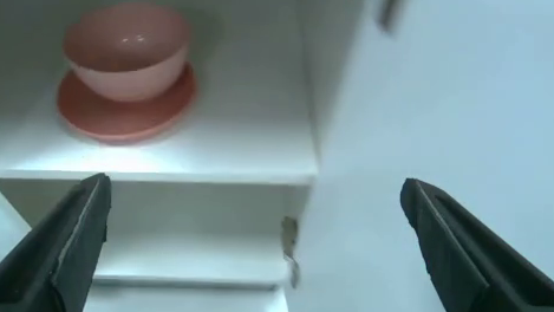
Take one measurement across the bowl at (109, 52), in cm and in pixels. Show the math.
Physical size ≈ 14.1 cm
Edge pixels: (65, 52), (187, 52)
Size in pixels = 187 − 65 = 122 px
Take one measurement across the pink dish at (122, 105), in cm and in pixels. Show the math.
Physical size ≈ 15.7 cm
Edge pixels: (59, 109), (191, 101)
Size in pixels = √((191 − 59)² + (109 − 101)²) = 132 px
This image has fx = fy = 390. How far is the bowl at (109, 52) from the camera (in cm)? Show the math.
Depth = focal length × physical size / size in pixels = 390 × 14.1 / 122 = 45.1 cm
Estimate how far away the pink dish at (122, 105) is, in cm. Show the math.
Depth = focal length × physical size / size in pixels = 390 × 15.7 / 132 = 46.4 cm
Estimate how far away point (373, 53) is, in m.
0.27
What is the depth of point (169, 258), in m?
0.67
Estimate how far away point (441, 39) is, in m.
0.20
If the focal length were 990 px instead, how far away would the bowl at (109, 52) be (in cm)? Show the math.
Depth = focal length × physical size / size in pixels = 990 × 14.1 / 122 = 114.4 cm
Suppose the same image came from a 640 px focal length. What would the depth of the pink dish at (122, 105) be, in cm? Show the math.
Depth = focal length × physical size / size in pixels = 640 × 15.7 / 132 = 76.1 cm
